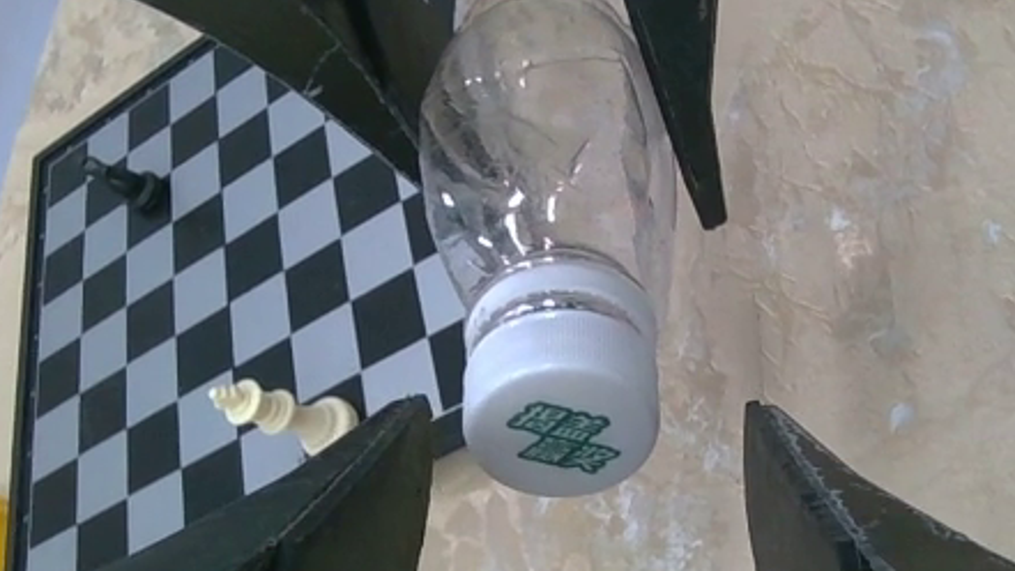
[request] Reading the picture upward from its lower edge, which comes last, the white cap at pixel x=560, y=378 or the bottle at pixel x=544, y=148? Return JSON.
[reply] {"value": "the bottle"}
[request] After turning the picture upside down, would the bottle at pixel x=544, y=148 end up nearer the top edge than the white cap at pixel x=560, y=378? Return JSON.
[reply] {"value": "no"}
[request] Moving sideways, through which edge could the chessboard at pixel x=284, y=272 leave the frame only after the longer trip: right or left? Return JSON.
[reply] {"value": "right"}
